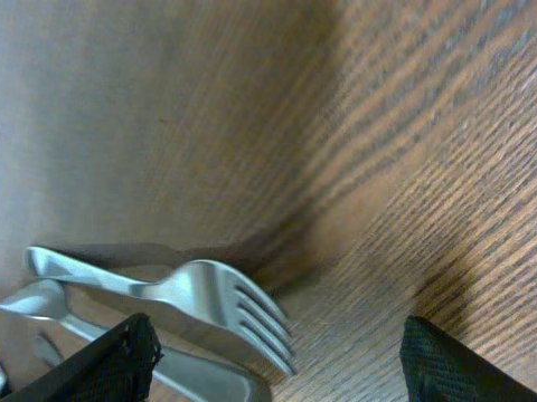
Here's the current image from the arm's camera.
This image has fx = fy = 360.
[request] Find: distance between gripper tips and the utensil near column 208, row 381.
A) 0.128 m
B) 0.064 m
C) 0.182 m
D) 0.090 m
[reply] B
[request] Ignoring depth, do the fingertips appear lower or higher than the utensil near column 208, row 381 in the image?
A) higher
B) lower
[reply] A
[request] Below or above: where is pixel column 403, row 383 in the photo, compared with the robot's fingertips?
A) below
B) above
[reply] A
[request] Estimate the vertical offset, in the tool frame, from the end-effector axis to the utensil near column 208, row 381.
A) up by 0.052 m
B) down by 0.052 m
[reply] B
